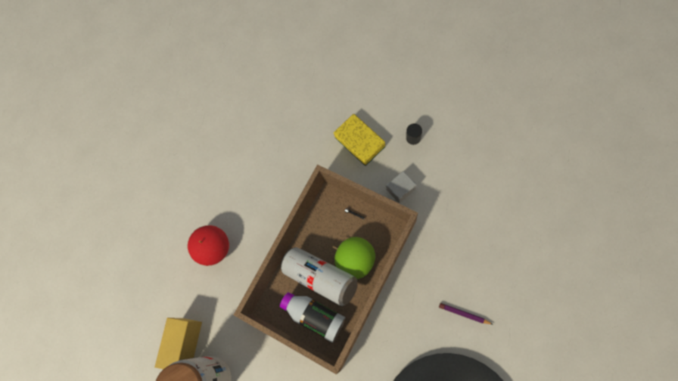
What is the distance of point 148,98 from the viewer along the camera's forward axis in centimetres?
107.1

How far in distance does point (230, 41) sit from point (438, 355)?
76.0 centimetres

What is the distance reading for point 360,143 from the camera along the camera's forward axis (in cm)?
96.6

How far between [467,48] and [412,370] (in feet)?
2.078

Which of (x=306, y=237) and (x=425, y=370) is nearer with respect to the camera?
(x=425, y=370)

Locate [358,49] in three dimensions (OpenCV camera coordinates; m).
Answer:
(0.040, -0.293, 1.050)

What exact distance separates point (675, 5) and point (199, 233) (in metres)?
1.024

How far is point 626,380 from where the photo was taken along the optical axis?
2.747 ft

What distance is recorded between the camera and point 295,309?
34.49 inches

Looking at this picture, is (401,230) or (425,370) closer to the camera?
(425,370)

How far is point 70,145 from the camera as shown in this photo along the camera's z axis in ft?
3.482

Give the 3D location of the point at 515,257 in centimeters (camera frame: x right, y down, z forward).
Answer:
(31.7, 12.0, 90.8)

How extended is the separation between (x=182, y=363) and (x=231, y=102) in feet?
1.720

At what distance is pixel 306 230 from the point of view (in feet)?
3.142

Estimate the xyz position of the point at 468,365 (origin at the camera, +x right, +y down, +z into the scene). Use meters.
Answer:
(0.220, 0.297, 0.856)

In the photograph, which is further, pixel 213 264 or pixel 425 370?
pixel 213 264

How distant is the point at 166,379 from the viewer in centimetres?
77.0

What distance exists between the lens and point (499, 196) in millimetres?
939

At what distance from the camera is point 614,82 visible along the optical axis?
3.193 feet

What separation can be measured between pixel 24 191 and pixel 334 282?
69.2 cm

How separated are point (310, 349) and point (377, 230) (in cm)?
24.5
